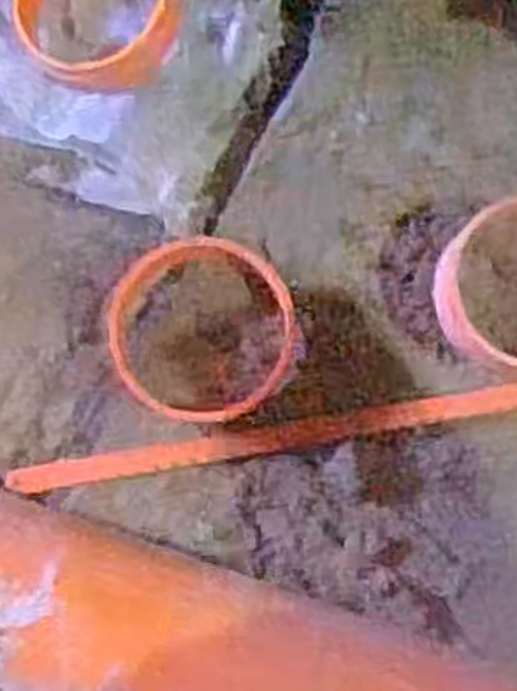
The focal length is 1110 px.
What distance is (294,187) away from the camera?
564 millimetres

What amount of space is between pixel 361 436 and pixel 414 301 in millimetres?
73

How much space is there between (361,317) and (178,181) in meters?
0.12

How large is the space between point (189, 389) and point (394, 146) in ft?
0.54

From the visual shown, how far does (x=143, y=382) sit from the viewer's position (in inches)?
20.98

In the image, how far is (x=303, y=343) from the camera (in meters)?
0.55

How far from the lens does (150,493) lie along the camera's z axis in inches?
21.54

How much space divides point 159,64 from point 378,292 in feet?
0.55

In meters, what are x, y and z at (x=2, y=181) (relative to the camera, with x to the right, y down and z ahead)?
(-0.139, -0.089, 0.594)

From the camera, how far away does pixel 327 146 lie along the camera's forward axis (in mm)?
567

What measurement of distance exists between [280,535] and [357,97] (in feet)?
0.74

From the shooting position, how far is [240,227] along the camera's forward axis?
1.840 feet

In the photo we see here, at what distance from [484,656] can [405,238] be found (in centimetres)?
20.7

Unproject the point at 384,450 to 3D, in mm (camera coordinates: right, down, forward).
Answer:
(61, 51, 543)

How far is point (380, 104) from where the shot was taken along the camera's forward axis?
1.883 feet

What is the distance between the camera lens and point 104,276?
0.59 metres

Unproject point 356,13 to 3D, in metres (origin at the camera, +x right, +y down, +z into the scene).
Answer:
(0.050, -0.173, 0.579)

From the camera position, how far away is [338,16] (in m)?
0.58
